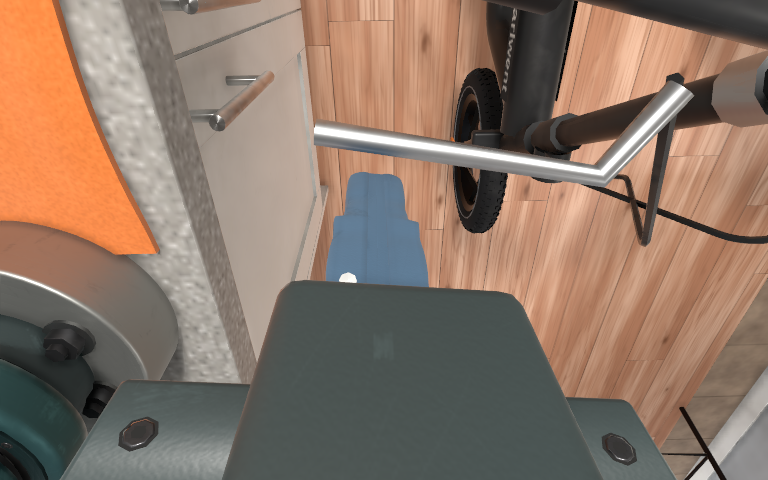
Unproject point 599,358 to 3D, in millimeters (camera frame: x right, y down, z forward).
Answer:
(885, 487, 1661)

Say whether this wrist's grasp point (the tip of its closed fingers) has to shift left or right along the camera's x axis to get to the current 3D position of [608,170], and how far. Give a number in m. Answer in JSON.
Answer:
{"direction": "right", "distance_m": 0.090}

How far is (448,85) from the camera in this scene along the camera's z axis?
106.9 centimetres

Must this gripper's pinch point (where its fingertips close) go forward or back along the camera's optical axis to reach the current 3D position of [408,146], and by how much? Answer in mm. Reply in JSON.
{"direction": "back", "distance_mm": 20}

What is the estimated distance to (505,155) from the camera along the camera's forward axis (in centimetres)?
15.1

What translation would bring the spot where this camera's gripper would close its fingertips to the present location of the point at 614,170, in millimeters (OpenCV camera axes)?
(92, -6, -14)

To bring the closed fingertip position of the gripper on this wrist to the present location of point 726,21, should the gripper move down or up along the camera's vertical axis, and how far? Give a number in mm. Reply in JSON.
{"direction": "up", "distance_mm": 47}

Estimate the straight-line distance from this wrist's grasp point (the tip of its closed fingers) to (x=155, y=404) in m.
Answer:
0.121

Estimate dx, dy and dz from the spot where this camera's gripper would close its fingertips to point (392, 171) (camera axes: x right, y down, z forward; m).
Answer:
(0.029, -0.183, 1.029)

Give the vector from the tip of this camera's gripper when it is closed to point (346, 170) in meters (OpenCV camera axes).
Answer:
(-0.107, -0.185, 1.024)

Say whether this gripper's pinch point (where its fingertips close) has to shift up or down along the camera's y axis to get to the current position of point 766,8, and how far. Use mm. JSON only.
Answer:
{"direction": "up", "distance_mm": 49}

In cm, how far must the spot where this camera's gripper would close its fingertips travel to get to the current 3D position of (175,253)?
15.0

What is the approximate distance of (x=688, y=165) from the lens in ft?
3.960

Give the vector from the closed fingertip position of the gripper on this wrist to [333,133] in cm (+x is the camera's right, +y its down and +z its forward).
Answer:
(-1.4, -1.8, -2.3)

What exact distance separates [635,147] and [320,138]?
4.55 inches

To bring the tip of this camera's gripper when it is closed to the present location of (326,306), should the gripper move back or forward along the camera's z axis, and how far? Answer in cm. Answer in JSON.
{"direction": "back", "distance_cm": 12.1}

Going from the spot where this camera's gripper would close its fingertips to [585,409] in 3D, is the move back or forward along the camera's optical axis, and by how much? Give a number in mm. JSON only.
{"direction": "back", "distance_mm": 103}

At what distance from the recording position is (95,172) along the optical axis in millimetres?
212
